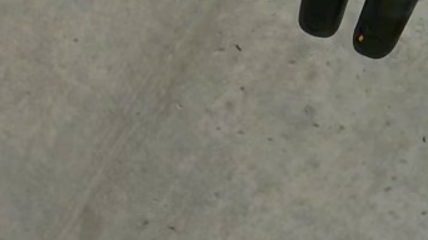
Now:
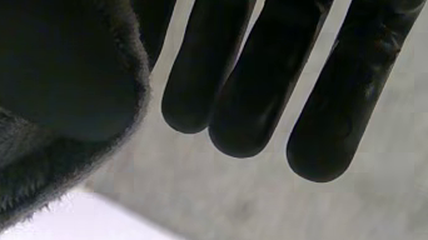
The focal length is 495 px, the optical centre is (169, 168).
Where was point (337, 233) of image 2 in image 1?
out of view
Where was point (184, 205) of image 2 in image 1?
out of view
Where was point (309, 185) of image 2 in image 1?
out of view
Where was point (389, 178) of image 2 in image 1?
out of view
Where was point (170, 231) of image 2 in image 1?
out of view
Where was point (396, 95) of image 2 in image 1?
out of view
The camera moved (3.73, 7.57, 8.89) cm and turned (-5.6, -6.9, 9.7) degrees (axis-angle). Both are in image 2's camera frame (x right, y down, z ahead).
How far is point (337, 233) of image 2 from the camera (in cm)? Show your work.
Same point in image 1: out of view, so can't triangulate
Depth ~ 57.0 cm
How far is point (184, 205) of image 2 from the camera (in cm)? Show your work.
Same point in image 1: out of view, so can't triangulate
Depth ~ 63.0 cm
